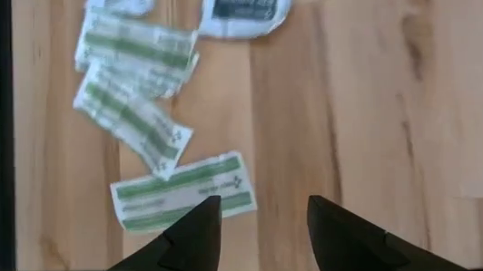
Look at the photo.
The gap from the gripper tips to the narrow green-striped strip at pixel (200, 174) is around 6.5 centimeters.
